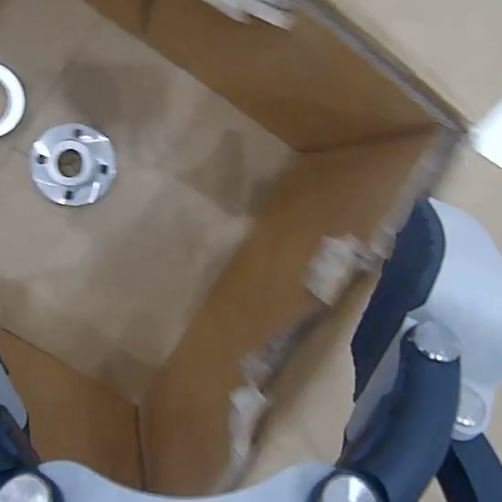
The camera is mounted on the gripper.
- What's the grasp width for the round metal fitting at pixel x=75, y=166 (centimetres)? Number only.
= 5.5
